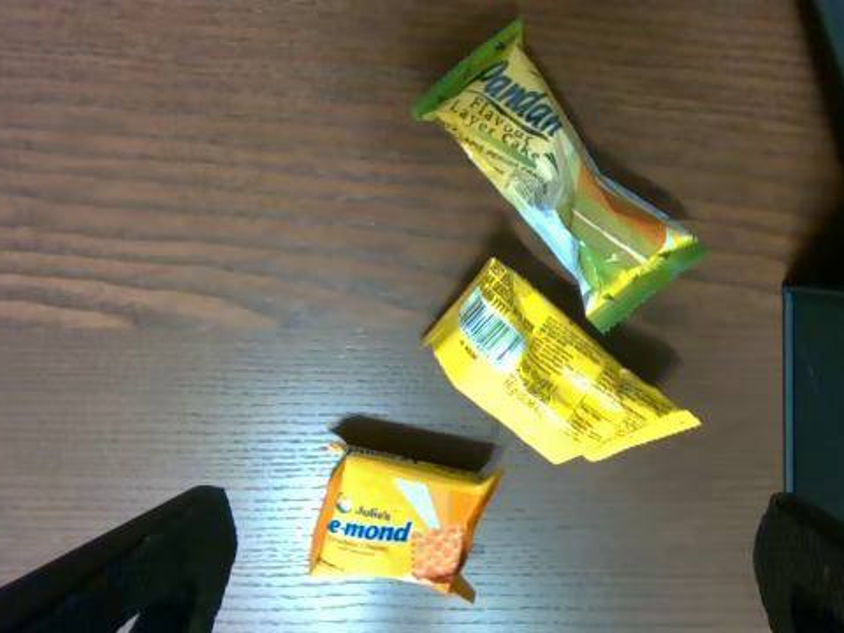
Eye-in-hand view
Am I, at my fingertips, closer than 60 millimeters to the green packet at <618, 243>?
no

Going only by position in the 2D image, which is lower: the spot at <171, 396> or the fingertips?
the fingertips

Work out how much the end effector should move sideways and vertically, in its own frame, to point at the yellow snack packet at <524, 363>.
right 14 millimeters, down 43 millimeters

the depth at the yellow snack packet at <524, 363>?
about 224 millimeters

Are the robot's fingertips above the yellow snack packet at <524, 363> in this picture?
no

